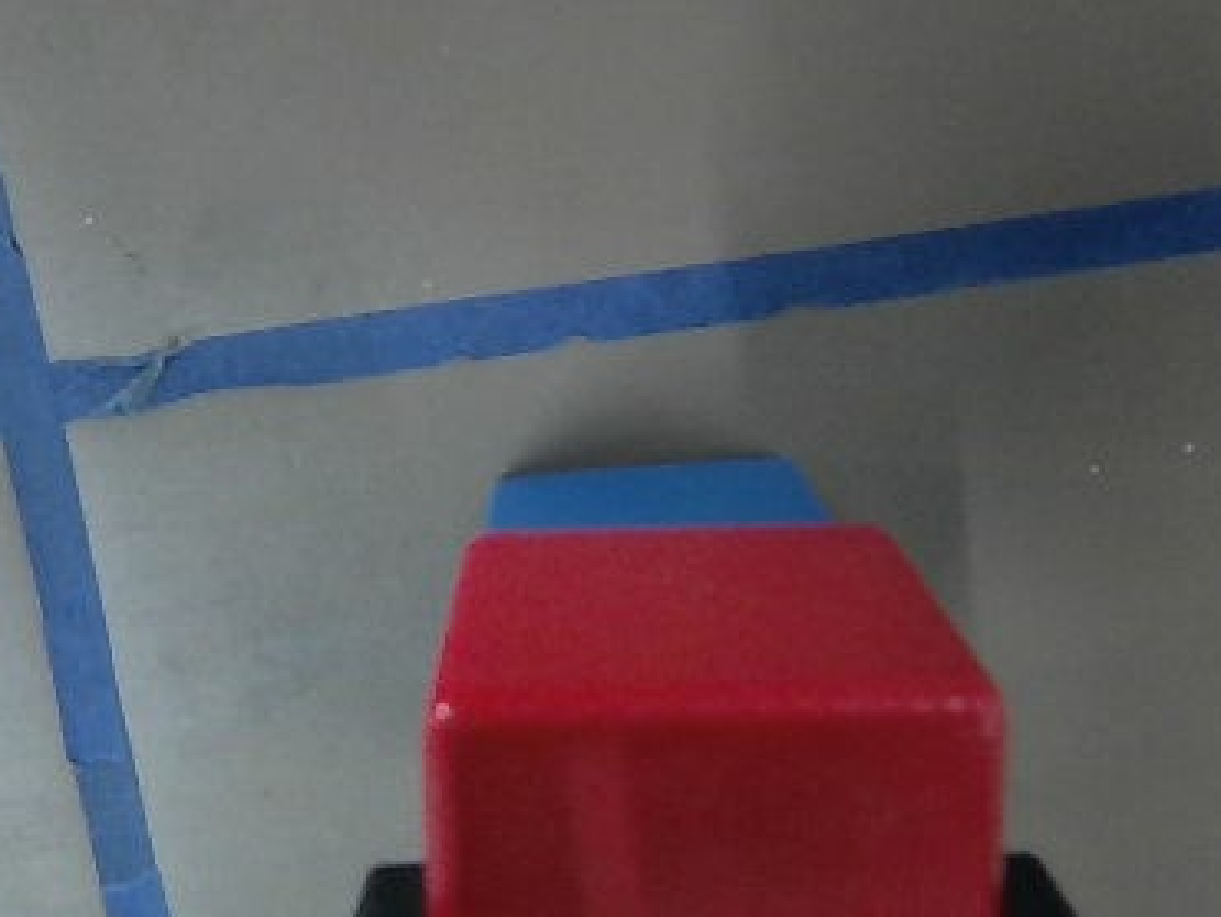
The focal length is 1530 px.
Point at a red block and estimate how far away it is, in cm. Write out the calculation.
Pixel: (717, 743)
Edge pixels: (430, 852), (998, 852)
Span in pixels = 998 - 430 = 568 px
True span ≈ 4.9 cm
Depth = focal length · true span / span in pixels = 1530 · 4.9 / 568 = 13.2 cm
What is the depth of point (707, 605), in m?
0.153
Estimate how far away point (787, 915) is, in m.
0.131
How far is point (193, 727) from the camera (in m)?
0.251
